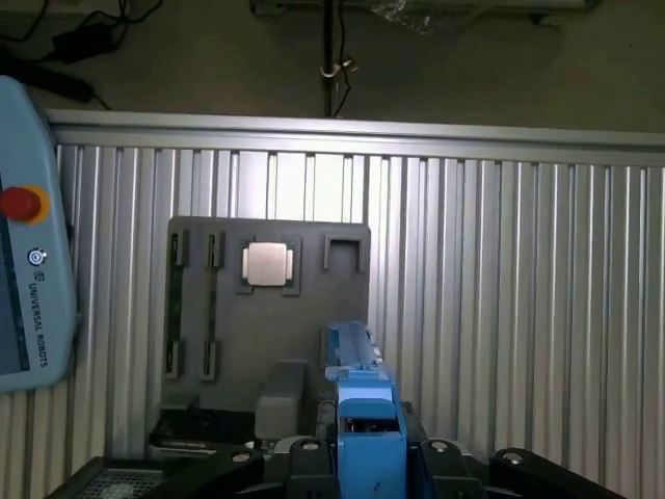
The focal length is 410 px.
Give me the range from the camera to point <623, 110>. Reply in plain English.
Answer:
Seen from the camera, point <623, 110> lies at a depth of 1282 mm.
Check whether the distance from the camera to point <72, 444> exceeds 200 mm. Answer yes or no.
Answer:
yes
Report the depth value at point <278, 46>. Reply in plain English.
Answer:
The distance from the camera to point <278, 46> is 1268 mm.
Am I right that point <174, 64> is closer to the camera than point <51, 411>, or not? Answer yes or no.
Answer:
no
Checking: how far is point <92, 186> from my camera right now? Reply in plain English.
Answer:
The distance between the lens and point <92, 186> is 418 mm.
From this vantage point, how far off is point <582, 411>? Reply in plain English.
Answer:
Seen from the camera, point <582, 411> lies at a depth of 425 mm.
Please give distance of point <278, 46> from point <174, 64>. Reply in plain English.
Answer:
Point <278, 46> and point <174, 64> sit about 329 mm from each other.
